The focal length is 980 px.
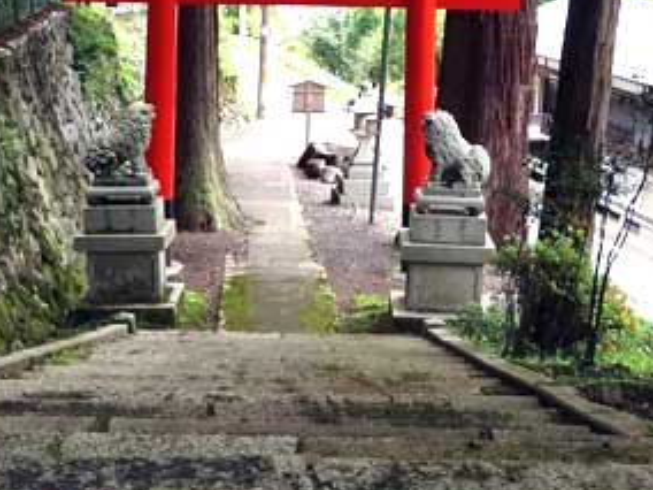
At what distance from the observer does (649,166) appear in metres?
7.03

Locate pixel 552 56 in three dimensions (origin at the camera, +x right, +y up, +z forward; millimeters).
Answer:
(6114, 5112, 26359)

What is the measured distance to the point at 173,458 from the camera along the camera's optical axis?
3334mm

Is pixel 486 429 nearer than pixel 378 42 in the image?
Yes

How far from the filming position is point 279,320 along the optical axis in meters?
10.4

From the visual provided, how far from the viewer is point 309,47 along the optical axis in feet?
157

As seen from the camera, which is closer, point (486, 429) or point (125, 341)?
point (486, 429)

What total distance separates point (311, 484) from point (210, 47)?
35.9ft

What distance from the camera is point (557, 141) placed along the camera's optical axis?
8090mm

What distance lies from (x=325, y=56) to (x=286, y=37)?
3.16 meters

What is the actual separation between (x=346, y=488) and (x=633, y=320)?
842 cm

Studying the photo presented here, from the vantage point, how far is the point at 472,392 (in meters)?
5.90

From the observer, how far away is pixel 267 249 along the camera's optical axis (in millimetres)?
13566

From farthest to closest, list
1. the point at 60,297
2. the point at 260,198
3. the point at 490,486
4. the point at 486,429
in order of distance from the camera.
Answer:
1. the point at 260,198
2. the point at 60,297
3. the point at 486,429
4. the point at 490,486

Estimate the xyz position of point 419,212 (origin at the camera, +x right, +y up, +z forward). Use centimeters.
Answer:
(83, 30, 882)

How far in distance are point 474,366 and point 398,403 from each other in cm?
232

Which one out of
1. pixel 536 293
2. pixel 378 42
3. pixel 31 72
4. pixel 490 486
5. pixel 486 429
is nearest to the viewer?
pixel 490 486

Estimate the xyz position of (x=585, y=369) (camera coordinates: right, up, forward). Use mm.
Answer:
(1733, -820, 6748)

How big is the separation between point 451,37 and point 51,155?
528 centimetres

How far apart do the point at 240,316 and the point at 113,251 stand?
1.90m

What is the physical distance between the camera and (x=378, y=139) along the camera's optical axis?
17183mm

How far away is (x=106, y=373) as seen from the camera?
6238 millimetres
